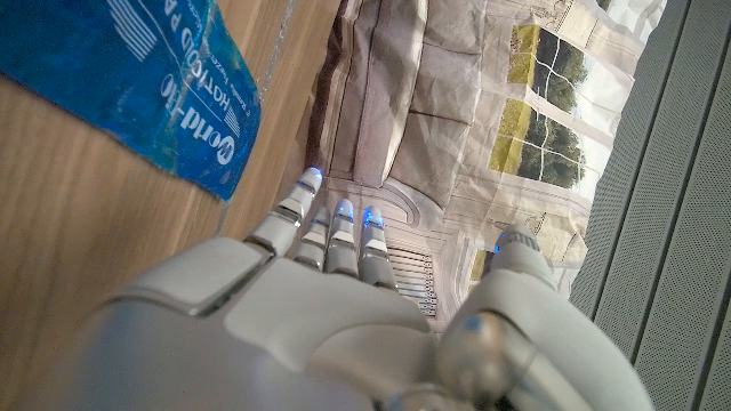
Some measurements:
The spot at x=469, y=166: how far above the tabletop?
Roughly 39.7 cm
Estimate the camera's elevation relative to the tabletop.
Roughly 13.0 cm
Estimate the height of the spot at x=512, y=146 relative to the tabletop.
Roughly 47.0 cm
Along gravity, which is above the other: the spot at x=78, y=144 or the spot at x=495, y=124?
The spot at x=495, y=124
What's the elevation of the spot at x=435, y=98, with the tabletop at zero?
Roughly 26.9 cm
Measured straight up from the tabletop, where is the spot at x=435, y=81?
Roughly 25.6 cm
